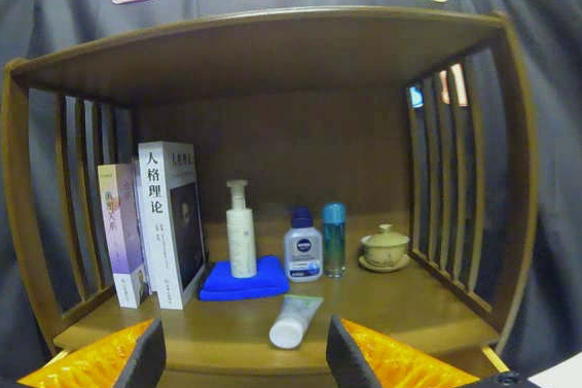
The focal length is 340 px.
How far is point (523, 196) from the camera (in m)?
0.246
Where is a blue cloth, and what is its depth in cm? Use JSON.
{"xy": [267, 284], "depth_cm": 48.2}
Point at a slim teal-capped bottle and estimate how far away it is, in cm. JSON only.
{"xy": [331, 215], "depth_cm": 51.2}
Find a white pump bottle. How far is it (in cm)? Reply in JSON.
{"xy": [240, 215], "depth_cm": 53.7}
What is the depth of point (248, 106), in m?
0.617
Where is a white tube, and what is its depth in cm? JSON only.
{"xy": [299, 308], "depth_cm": 39.4}
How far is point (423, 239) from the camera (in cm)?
55.0
